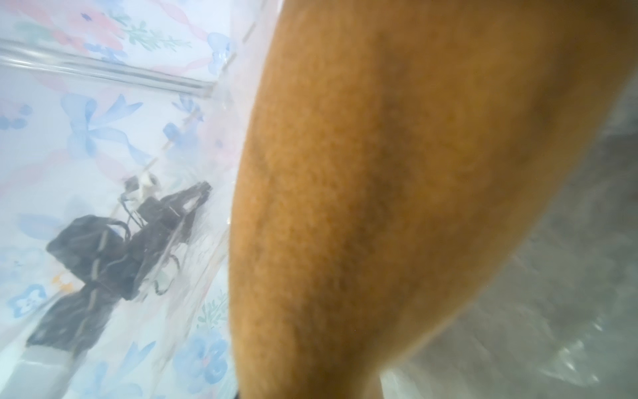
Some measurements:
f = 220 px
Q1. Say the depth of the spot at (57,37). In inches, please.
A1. ~17.6 inches

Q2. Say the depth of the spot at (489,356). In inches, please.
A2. ~6.0 inches

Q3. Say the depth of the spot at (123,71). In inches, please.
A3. ~21.2 inches

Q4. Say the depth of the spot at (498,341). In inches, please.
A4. ~5.8 inches

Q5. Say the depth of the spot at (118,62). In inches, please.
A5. ~20.6 inches

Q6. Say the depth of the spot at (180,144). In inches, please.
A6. ~24.0 inches

